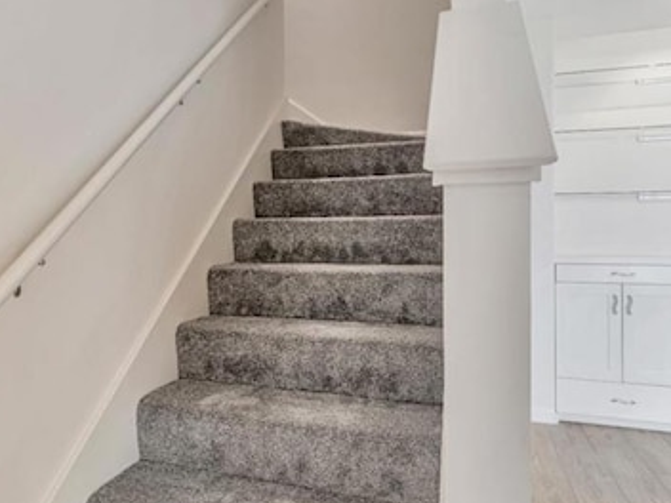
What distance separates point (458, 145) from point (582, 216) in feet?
11.7

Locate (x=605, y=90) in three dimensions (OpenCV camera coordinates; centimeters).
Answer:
(176, -108, 411)

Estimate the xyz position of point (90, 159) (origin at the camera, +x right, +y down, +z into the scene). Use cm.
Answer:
(-65, -24, 141)

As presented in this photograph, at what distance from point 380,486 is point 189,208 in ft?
3.59

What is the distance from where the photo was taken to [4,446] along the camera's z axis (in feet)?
3.77

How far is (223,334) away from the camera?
5.99 ft

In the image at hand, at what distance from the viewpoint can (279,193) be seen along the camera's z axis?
2.51 m

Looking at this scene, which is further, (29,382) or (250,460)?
(250,460)

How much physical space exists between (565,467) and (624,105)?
241cm

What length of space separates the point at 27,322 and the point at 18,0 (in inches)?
28.6

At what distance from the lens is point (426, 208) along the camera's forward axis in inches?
94.5

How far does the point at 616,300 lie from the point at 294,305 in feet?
7.81

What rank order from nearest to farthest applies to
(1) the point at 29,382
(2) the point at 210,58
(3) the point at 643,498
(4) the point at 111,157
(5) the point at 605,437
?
(1) the point at 29,382 < (4) the point at 111,157 < (2) the point at 210,58 < (3) the point at 643,498 < (5) the point at 605,437

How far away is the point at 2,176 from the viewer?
1137 mm

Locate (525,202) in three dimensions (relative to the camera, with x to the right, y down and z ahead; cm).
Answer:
(30, -8, 97)

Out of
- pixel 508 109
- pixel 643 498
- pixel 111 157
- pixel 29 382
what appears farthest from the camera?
pixel 643 498

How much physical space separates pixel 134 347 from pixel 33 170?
0.62 metres

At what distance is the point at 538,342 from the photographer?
373 centimetres

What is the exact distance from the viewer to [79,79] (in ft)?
4.54

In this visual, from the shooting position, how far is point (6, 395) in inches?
45.4

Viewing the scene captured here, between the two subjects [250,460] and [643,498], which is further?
[643,498]

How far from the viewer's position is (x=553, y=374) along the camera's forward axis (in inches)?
147

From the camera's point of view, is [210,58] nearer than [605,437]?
Yes
